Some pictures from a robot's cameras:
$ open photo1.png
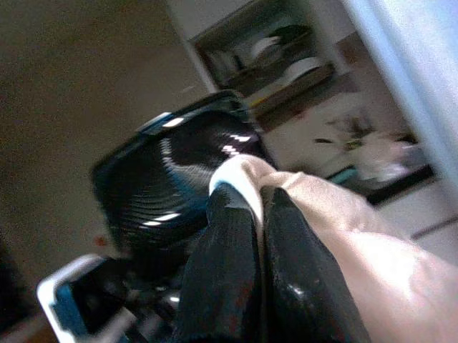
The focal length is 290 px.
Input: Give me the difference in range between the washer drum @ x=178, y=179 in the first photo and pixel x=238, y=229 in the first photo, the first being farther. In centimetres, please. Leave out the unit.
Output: 70.2
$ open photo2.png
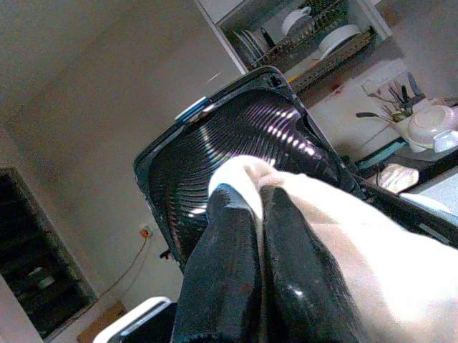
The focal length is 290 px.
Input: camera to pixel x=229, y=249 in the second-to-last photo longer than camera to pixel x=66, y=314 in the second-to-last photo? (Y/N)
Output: N
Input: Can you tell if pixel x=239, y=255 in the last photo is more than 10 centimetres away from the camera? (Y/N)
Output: N
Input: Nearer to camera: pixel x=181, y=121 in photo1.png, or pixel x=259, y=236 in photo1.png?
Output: pixel x=259, y=236 in photo1.png
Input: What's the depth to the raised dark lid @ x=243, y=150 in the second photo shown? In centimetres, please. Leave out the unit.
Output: 71.2
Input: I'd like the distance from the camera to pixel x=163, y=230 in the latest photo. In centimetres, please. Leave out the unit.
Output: 81.4
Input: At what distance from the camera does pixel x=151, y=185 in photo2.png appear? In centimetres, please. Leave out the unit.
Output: 83.8
